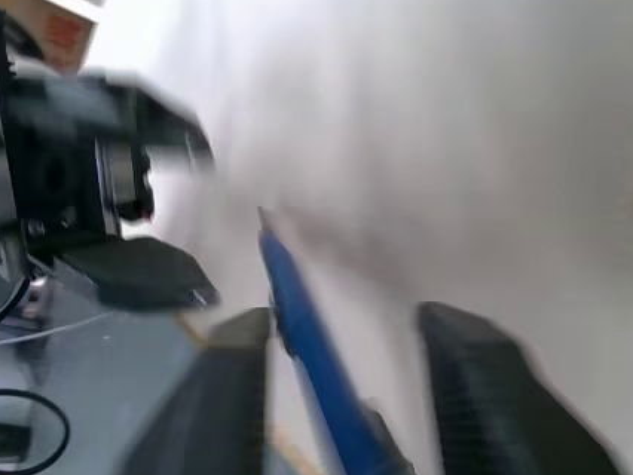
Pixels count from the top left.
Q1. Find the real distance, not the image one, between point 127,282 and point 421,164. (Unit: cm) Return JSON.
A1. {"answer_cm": 8.4}

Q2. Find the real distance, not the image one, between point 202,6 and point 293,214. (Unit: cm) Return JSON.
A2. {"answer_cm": 18.3}

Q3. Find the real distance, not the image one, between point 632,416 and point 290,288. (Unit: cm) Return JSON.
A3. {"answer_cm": 6.7}

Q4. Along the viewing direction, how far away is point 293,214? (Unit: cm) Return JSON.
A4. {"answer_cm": 20.4}

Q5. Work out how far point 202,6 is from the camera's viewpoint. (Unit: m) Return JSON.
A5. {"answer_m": 0.332}

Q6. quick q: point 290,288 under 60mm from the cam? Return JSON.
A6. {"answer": false}

